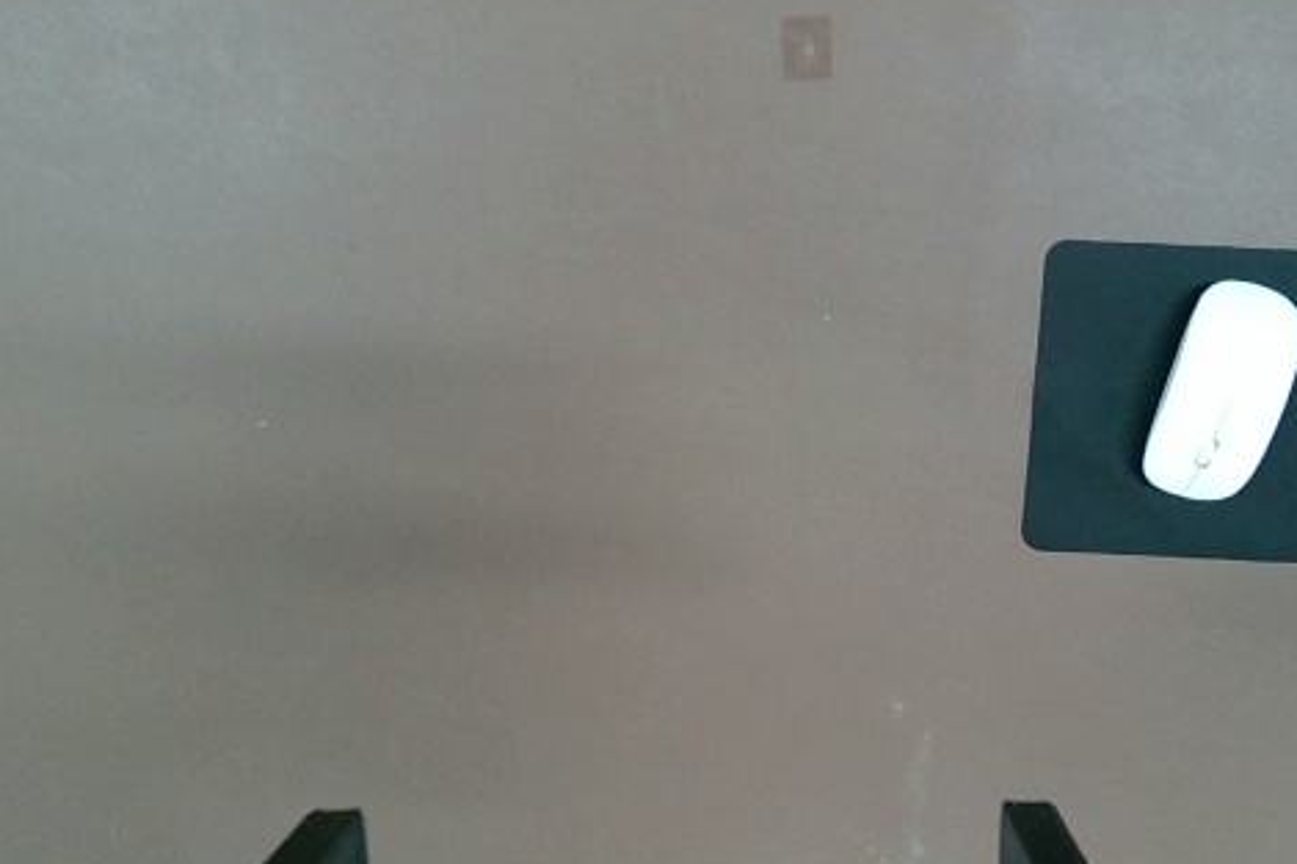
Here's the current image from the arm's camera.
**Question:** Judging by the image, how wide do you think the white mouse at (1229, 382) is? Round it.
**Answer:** 6 centimetres

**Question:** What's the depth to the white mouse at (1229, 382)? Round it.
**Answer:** 52 centimetres

